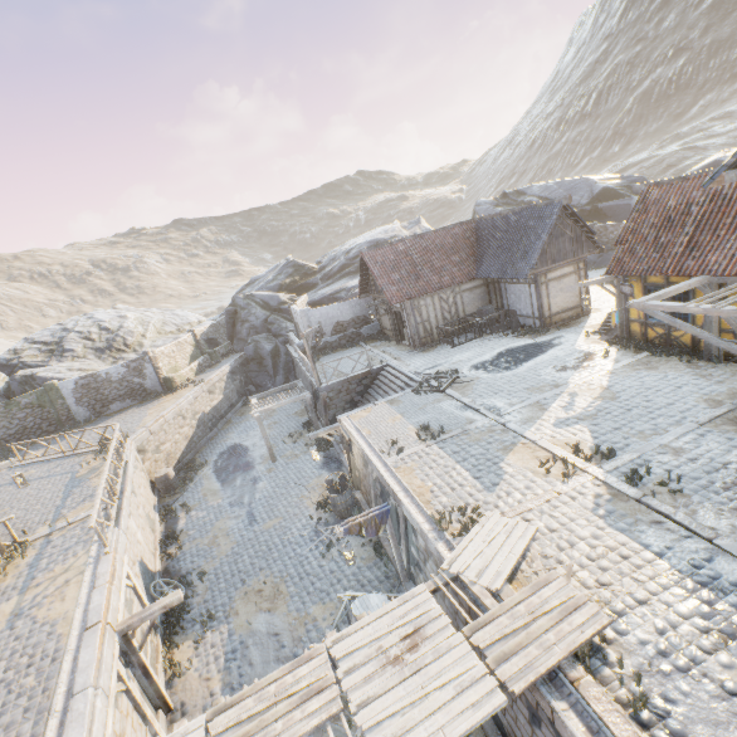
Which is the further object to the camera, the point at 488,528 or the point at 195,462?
the point at 195,462

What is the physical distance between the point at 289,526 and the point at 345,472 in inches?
148

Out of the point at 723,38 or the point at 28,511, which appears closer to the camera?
the point at 28,511

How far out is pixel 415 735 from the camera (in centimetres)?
553

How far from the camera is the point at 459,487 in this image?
10674 mm

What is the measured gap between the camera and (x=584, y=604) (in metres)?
6.67

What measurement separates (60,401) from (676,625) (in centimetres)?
3175

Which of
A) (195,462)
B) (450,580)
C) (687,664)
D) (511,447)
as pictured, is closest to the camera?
(687,664)

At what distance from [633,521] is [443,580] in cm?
409

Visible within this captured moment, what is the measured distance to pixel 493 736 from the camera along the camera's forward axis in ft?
26.0

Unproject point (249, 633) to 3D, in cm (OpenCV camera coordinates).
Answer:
(-355, 790, 1201)

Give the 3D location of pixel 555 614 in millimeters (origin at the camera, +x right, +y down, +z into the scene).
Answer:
(3049, 4008, 6603)

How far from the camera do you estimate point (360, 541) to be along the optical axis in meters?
14.5

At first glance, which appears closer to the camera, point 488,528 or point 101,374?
point 488,528

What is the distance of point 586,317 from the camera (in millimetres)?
20854

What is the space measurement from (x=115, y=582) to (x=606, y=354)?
17928mm

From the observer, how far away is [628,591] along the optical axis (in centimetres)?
693

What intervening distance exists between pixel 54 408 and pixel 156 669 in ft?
70.8

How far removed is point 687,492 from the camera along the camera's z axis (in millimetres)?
8621

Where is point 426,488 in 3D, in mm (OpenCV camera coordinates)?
(1593, 3262, 10979)

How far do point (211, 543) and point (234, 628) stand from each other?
4853mm

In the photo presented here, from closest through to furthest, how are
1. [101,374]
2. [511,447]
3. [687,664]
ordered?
[687,664], [511,447], [101,374]

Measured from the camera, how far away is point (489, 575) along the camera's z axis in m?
7.65
